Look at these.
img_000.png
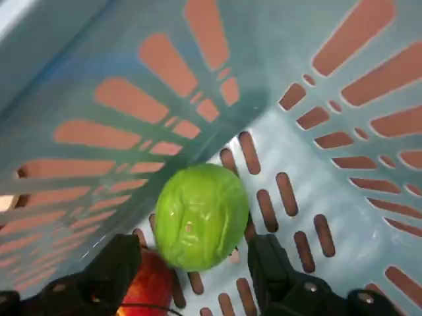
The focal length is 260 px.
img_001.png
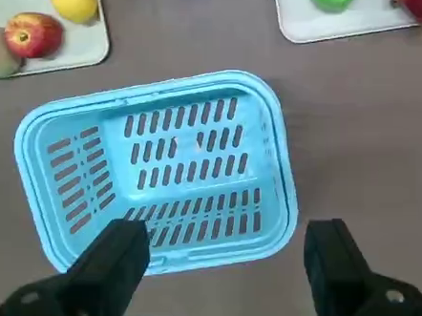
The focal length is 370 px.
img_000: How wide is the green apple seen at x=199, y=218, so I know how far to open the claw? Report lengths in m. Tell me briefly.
The width across the green apple seen at x=199, y=218 works out to 0.067 m.

